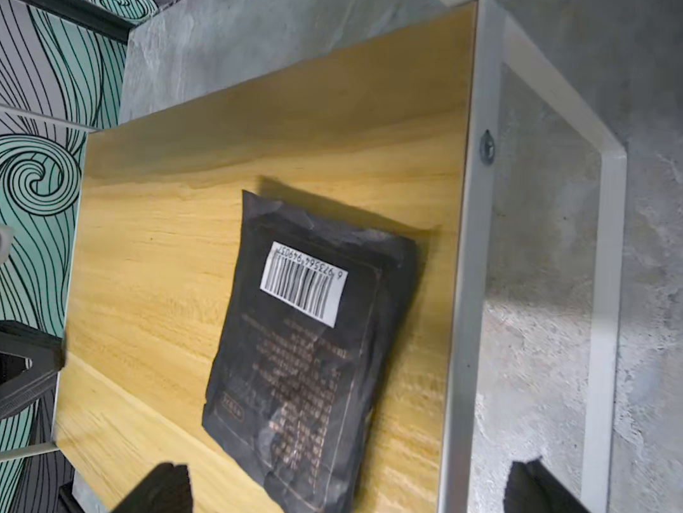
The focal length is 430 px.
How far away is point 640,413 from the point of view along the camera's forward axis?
0.21 meters

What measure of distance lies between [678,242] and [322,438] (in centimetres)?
19.2

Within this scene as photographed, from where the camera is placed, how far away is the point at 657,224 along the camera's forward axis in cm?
21.1

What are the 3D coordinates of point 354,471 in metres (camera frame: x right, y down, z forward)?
(0.004, 0.055, 0.120)

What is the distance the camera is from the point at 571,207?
23.4 cm

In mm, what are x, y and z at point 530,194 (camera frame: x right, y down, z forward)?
(110, -34, 249)

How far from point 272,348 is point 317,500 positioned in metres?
0.04

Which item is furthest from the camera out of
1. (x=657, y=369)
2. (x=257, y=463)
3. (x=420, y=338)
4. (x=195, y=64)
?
(x=195, y=64)

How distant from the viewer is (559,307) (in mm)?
236

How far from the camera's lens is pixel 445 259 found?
10.9 centimetres

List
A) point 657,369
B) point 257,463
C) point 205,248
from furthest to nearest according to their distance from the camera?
point 657,369
point 205,248
point 257,463

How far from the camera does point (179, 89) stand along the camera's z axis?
54.7 centimetres

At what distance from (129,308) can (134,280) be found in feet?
0.05

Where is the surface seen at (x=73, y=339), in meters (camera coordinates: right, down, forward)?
(-0.176, 0.051, 0.281)

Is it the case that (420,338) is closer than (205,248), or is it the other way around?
(420,338)

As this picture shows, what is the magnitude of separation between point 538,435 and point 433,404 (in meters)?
0.17

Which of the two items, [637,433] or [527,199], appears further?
[527,199]

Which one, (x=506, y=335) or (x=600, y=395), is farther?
(x=506, y=335)

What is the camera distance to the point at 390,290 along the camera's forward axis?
0.12m

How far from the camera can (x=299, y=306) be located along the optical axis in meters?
0.14

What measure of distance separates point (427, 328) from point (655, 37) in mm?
210

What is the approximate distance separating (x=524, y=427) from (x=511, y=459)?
19mm

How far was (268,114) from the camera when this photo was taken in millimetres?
166
